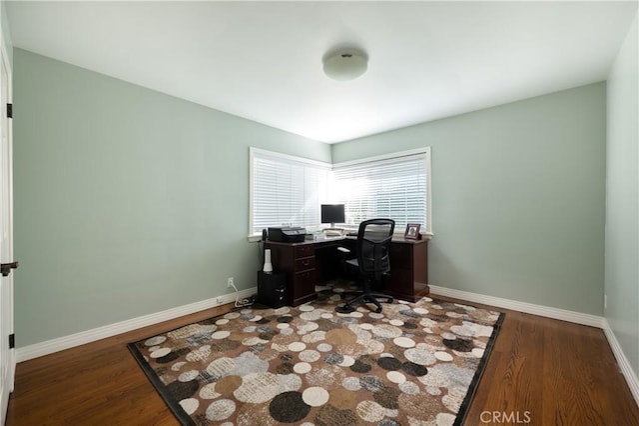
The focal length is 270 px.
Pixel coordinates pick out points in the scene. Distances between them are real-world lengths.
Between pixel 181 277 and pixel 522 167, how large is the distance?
406cm

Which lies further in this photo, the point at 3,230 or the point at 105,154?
the point at 105,154

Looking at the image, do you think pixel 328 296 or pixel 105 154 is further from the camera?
pixel 328 296

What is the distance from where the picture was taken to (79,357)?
2.20 metres

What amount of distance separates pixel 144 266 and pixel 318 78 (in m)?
2.56

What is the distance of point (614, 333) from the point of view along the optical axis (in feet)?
7.40

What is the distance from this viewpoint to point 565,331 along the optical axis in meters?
2.62

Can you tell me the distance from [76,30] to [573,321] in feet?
16.6

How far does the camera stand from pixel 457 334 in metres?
2.54

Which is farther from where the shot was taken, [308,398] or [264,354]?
[264,354]

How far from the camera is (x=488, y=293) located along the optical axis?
3.36 meters

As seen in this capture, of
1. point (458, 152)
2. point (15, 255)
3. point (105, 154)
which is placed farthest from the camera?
point (458, 152)

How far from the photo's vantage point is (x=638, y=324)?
1.69 meters

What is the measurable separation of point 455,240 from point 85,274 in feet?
13.4

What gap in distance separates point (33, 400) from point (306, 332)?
1871mm

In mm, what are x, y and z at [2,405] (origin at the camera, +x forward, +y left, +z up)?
(1479, 1712, -1038)

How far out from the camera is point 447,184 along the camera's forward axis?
3707mm

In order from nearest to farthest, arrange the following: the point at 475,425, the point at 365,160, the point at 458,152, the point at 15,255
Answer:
the point at 475,425, the point at 15,255, the point at 458,152, the point at 365,160

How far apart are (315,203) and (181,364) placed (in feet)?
10.4

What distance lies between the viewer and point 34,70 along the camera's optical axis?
2.22 meters

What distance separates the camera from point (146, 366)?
80.7 inches

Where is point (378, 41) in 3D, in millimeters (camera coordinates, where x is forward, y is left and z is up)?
(2084, -452, 1303)

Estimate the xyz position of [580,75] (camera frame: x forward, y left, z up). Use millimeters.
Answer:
(2590, -2470, 1299)
